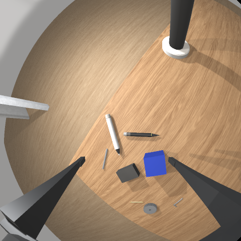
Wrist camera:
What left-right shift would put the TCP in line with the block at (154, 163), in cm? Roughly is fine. I'd say 7 cm right.
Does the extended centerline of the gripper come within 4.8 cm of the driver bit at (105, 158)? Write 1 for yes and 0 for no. 0
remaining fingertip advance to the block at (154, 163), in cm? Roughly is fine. Estimated 10 cm.
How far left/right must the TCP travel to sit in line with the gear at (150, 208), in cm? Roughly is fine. For the gear at (150, 208): 9 cm right.
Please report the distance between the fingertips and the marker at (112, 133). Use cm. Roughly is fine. The gap is 18 cm.
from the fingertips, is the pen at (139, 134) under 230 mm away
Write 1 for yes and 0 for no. 1
